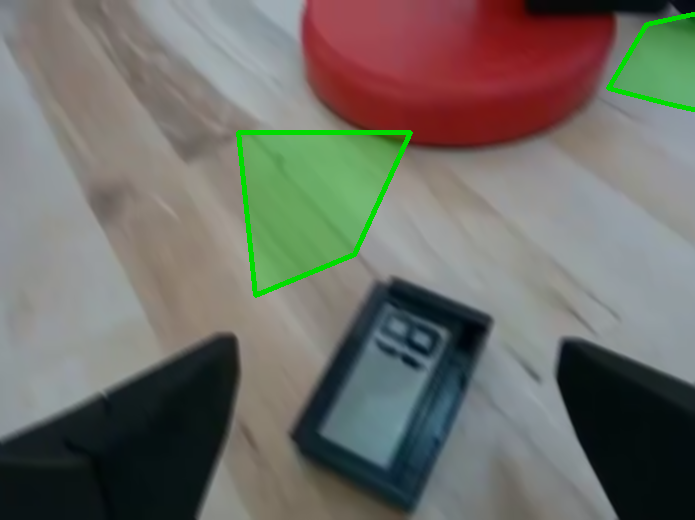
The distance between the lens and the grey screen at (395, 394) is 14.2 cm.
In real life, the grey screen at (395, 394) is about 4.5 cm long.
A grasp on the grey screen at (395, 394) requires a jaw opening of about 2.2 cm.
